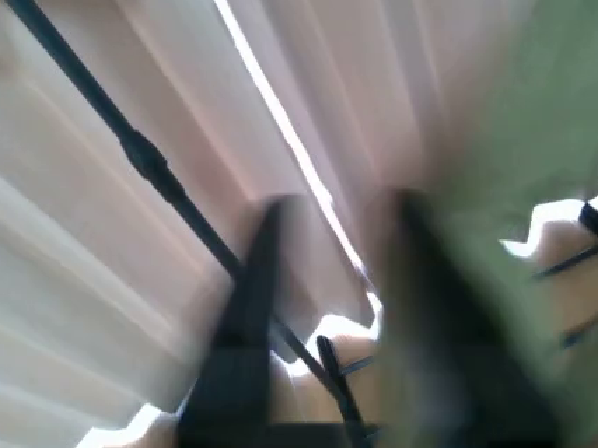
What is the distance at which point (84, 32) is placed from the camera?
571 mm

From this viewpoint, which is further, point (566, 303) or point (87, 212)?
point (566, 303)

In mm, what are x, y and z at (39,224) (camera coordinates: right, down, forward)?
(-404, 1, 717)

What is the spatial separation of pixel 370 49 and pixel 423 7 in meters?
0.109

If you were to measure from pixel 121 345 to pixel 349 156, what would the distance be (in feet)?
2.149

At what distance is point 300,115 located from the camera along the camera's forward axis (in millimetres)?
700

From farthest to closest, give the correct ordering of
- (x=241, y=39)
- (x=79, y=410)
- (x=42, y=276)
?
1. (x=79, y=410)
2. (x=42, y=276)
3. (x=241, y=39)

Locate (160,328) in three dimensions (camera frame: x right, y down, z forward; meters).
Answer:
(-0.299, 0.224, 0.989)

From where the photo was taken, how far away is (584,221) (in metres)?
1.121

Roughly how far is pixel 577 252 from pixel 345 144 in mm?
685

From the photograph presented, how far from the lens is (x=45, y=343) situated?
910mm

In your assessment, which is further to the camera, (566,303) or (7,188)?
(566,303)

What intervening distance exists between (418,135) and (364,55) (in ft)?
0.681

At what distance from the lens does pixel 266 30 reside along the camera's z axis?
0.596 meters

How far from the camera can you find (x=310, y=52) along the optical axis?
67.4 cm

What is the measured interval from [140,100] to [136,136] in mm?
198

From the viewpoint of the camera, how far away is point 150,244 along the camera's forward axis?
846 mm

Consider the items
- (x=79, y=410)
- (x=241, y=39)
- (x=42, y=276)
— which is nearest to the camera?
(x=241, y=39)

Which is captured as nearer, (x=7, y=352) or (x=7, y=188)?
(x=7, y=188)

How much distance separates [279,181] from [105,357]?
577 mm

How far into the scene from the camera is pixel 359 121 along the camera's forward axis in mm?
790

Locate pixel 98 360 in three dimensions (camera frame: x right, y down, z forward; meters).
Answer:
(-0.439, 0.299, 1.005)

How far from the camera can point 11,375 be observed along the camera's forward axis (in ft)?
3.152
